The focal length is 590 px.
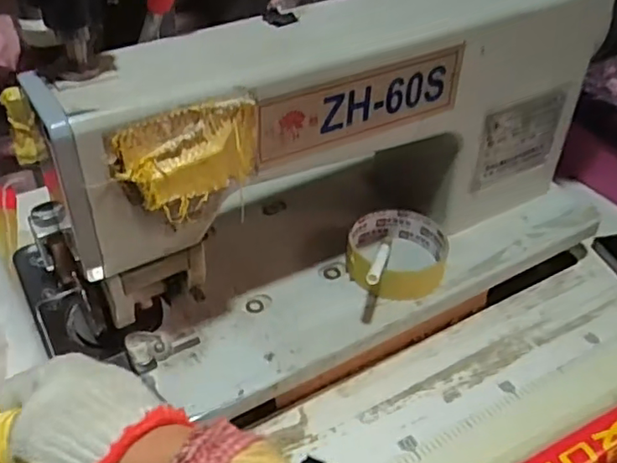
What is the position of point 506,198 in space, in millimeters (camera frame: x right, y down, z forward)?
(179, -31, 560)

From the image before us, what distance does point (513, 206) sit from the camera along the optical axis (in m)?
0.57

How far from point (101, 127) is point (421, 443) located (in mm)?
319

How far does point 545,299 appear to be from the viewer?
57.5cm

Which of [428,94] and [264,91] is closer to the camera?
[264,91]

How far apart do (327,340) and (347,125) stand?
16.0cm

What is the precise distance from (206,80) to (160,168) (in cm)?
5.9

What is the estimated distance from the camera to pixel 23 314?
1.493ft

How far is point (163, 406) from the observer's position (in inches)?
11.30

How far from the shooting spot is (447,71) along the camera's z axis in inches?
17.02

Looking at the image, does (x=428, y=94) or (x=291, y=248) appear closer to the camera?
(x=428, y=94)

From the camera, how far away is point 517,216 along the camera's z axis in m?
0.56

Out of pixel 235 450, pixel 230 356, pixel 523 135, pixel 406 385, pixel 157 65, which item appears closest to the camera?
pixel 235 450

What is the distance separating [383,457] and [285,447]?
71 millimetres

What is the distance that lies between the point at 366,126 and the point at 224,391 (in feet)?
0.69

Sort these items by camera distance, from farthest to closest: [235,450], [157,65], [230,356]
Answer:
1. [230,356]
2. [157,65]
3. [235,450]

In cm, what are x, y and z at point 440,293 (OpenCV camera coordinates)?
(10.5, 5.0, 49.0)

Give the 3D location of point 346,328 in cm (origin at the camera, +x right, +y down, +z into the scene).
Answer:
(2.8, 7.4, 45.9)

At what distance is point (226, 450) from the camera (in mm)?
265

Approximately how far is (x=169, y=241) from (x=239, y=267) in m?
0.14

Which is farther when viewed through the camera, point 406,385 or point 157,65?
point 406,385

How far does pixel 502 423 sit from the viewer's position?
18.49 inches

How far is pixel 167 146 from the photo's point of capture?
0.33 metres
